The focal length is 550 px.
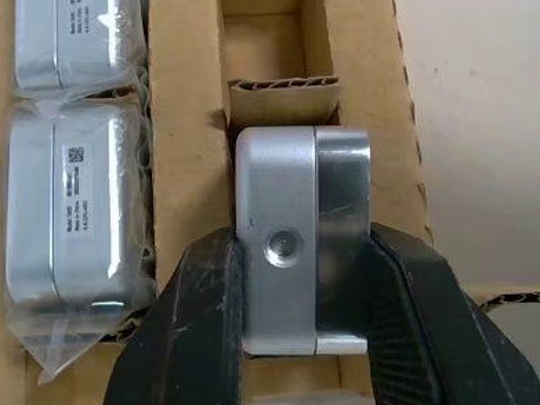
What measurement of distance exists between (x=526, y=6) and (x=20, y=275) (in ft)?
0.560

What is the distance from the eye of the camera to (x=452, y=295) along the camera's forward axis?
0.073 metres

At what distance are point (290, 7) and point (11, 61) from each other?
0.259 feet

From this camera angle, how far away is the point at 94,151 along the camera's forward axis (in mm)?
104

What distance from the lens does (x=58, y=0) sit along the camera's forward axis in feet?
0.370

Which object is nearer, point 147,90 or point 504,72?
point 147,90

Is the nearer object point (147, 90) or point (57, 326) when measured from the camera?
point (57, 326)

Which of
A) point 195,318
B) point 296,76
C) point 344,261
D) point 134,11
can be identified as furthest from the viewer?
point 296,76

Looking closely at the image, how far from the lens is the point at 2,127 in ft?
0.382

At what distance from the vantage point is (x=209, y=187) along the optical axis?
0.112 meters

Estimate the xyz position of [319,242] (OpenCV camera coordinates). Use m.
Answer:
(0.008, 0.007, 0.094)

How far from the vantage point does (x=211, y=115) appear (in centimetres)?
11.7

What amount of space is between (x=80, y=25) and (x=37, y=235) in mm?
45

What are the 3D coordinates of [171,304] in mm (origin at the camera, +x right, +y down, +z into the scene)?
(-13, 14, 74)

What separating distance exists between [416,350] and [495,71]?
0.430ft

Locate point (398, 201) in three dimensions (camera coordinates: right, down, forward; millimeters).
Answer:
(27, 0, 117)

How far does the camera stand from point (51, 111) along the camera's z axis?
4.16 inches

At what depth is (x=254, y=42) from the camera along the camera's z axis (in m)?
0.160

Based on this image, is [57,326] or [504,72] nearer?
[57,326]

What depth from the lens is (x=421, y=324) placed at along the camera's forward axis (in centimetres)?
6.8

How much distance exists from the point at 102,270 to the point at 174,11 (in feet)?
0.209

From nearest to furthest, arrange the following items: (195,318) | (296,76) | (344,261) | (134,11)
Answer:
(195,318) → (344,261) → (134,11) → (296,76)

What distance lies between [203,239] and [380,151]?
47 mm
